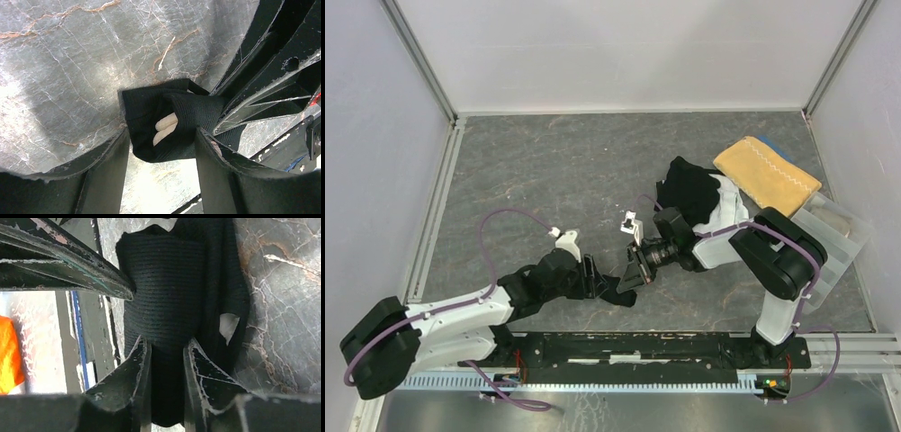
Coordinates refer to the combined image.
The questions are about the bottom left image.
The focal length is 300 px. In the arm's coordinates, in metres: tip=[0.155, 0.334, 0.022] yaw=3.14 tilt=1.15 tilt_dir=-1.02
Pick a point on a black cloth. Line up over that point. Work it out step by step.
Black cloth: pixel (172, 281)
Going straight down, the gripper lands at: (199, 337)
Gap right in the picture ~ 0.015 m (as if seen from straight overhead; perspective puts the point's pixel left of the landing spot)
Gap up in the picture ~ 0.028 m
Picture right, in the arm's axes = (cos(yaw), sin(yaw)) = (cos(3.14), sin(3.14)) = (-1.000, 0.002)
Picture up, in the arm's axes = (-sin(yaw), cos(yaw)) = (-0.002, -1.000)
Move = gap right * picture right + gap up * picture up = 0.015 * (-1.000, 0.002) + 0.028 * (-0.002, -1.000) = (-0.015, -0.028) m
Goal = tip + move = (0.155, 0.334) + (-0.015, -0.028) = (0.140, 0.306) m
Length of the move = sqrt((-0.015)**2 + (-0.028)**2) = 0.032 m
Lined up before moving (within 0.02 m)? 0.032 >= 0.02, so no
